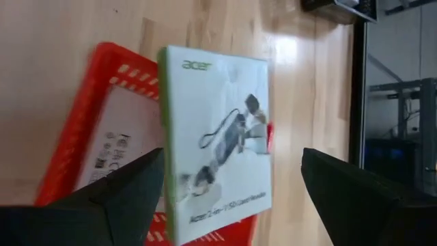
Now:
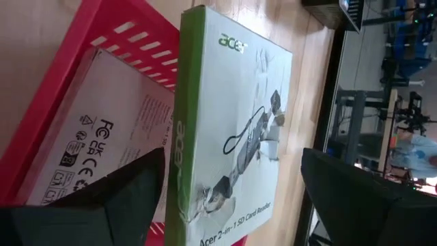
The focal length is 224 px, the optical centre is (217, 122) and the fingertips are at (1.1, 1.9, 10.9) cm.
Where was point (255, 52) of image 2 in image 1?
[221, 68]
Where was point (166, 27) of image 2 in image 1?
[148, 63]
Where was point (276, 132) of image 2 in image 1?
[262, 130]
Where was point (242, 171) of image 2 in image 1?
[222, 162]
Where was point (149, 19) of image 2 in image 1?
[135, 60]
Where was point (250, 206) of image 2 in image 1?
[240, 192]
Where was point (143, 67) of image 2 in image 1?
[147, 92]
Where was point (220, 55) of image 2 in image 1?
[185, 76]
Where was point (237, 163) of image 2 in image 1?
[215, 155]
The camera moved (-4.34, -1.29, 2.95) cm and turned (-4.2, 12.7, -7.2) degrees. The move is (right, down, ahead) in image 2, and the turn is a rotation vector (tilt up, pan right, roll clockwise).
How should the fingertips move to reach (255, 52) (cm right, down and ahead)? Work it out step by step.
In image 1: (221, 68)
Lens distortion: small
With the camera's turn undone = (221, 68) rotated by (4.2, -12.7, 7.2) degrees = (179, 47)
Parallax in x = 179 - 255 = -76 px
Pixels from centre = 179 - 217 = -38 px
Depth = (focal length · move right - pixels from centre · move ahead) / parallax = (224 · (-4.34) - (-38) · 2.95) / (-76) = (-972.16 - (-112.1)) / (-76) = -860.06 / (-76) = 11.3 cm
Right of the camera = (x - centre x) · depth / focal length = (255 - 217) · 11.3 / 224 = 1.9 cm
Down from the camera = (y - centre y) · depth / focal length = (52 - 122) · 11.3 / 224 = -3.5 cm
Offset = (right, down, depth) - fingertips = (1.9, -3.5, 11.3) - (1.1, 1.9, 10.9) = (0.8, -5.4, 0.4) cm
Would closing now pinch that exact spot? no
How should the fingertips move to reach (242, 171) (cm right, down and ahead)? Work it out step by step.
In image 1: (222, 162)
Lens distortion: small
With the camera's turn undone = (222, 162) rotated by (4.2, -12.7, 7.2) degrees = (168, 143)
Parallax in x = 168 - 242 = -74 px
Pixels from centre = 168 - 217 = -49 px
Depth = (focal length · move right - pixels from centre · move ahead) / parallax = (224 · (-4.34) - (-49) · 2.95) / (-74) = (-972.16 - (-144.55)) / (-74) = -827.61 / (-74) = 11.2 cm
Right of the camera = (x - centre x) · depth / focal length = (242 - 217) · 11.2 / 224 = 1.2 cm
Down from the camera = (y - centre y) · depth / focal length = (171 - 122) · 11.2 / 224 = 2.4 cm
Offset = (right, down, depth) - fingertips = (1.2, 2.4, 11.2) - (1.1, 1.9, 10.9) = (0.1, 0.5, 0.3) cm
Would closing now pinch that exact spot? yes
